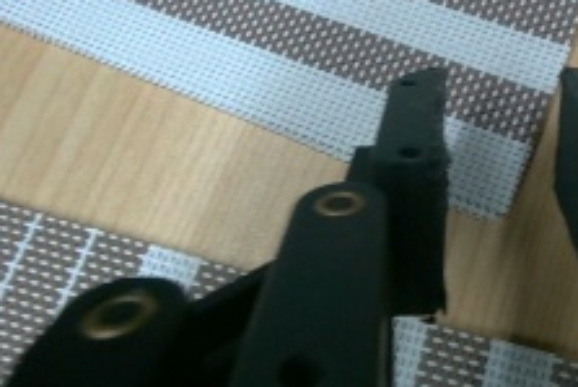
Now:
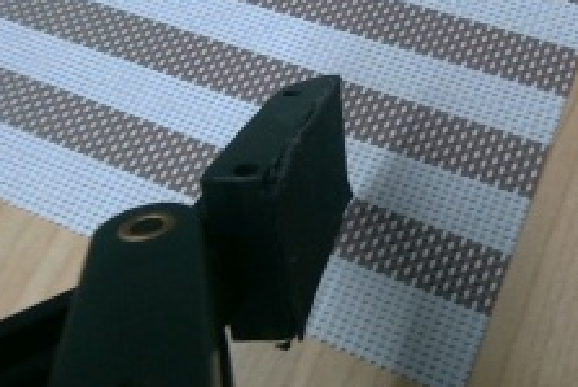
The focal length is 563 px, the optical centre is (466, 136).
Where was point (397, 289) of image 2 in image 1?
hidden
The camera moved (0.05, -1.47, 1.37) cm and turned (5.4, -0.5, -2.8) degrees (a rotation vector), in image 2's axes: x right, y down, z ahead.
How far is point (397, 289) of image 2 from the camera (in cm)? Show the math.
Same point in image 1: hidden, so can't triangulate
Depth ≈ 9.8 cm
